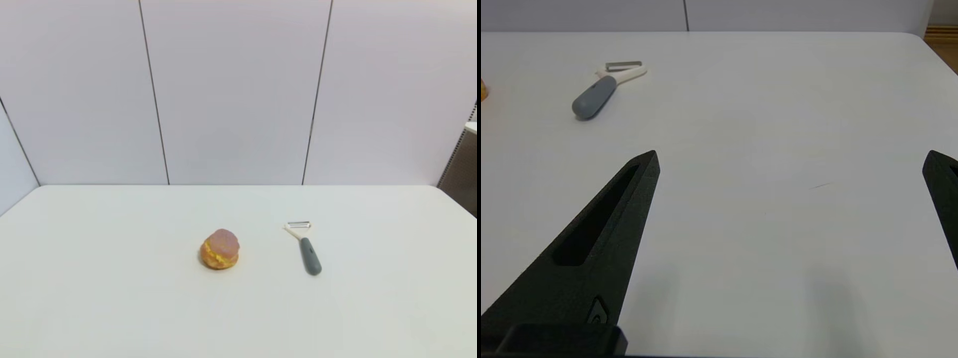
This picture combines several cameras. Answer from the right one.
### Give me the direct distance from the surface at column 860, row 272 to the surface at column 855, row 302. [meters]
0.023 m

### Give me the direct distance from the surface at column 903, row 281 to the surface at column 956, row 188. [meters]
0.126 m

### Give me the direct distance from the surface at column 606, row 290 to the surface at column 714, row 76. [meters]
0.399 m

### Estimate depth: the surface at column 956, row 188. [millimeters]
96 mm

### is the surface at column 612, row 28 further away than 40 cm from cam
yes

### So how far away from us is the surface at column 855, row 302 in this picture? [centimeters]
19.2 cm

